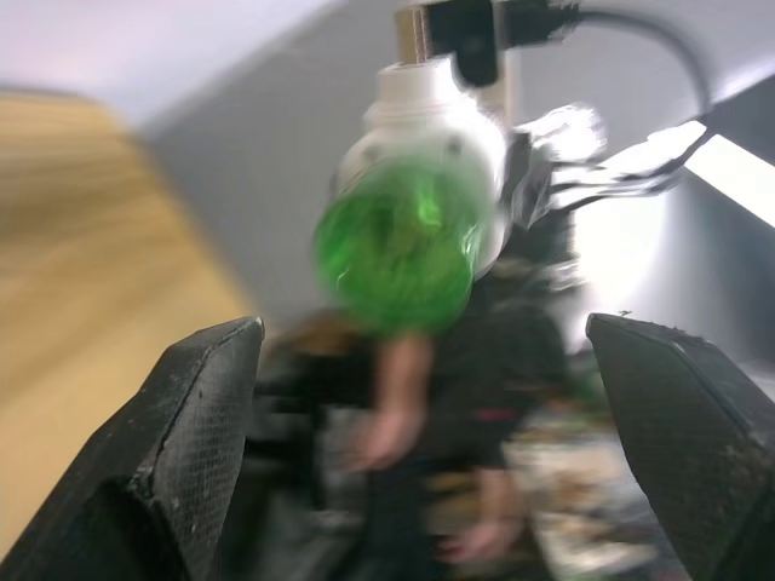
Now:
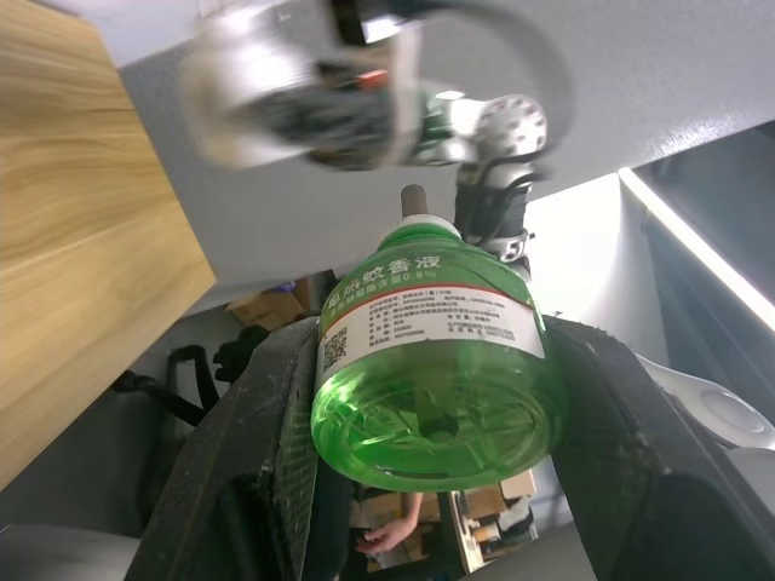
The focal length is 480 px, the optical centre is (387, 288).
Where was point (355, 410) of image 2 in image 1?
moved
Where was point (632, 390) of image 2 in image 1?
on the gripper
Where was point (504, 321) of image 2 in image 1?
moved
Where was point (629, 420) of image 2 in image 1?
on the gripper
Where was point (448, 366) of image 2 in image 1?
moved
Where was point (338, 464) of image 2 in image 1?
on the gripper
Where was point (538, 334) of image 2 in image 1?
on the gripper
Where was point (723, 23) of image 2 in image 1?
out of view
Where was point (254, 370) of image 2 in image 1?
on the gripper
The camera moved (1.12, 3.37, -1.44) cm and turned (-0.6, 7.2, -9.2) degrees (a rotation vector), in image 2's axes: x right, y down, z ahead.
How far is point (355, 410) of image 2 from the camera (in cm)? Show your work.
Match in image 1: it moved, so can't triangulate
Depth ≈ 7.4 cm
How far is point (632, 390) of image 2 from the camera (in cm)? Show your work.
Match in image 1: it moves with the camera, so can't triangulate
Depth ≈ 6.5 cm
